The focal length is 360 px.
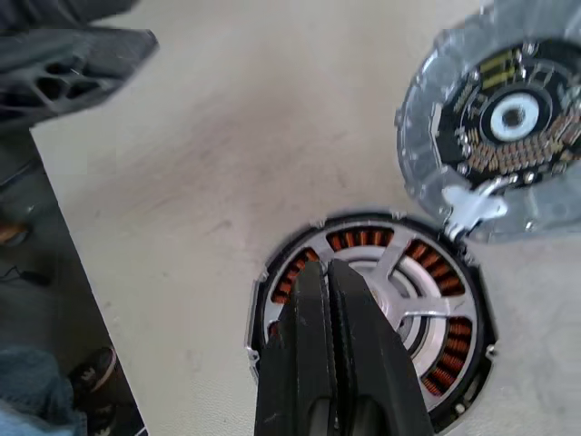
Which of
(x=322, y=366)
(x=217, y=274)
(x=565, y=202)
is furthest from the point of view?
(x=217, y=274)

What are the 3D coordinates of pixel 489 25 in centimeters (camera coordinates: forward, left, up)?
(11.0, -6.3, 5.9)

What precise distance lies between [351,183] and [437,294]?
88 mm

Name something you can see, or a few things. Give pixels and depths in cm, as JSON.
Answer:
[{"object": "spoked rotor", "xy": [399, 272], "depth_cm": 11.7}]

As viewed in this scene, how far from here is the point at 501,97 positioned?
0.112 metres

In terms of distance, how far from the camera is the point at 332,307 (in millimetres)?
80

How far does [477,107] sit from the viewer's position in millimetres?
116

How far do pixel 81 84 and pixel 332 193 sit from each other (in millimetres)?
125

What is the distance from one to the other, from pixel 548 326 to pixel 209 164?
7.56 inches

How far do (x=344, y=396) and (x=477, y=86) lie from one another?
10.4 cm

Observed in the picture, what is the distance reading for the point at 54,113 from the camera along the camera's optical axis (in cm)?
10.7

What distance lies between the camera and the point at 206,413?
14.2cm

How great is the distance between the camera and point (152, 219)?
226 millimetres

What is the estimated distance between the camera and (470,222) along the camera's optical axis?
0.381 ft

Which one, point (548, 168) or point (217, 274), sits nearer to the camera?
point (548, 168)

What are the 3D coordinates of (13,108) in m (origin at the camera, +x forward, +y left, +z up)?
(0.102, 0.079, 0.031)

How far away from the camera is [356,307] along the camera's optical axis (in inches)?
2.99

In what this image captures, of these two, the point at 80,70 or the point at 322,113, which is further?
the point at 322,113
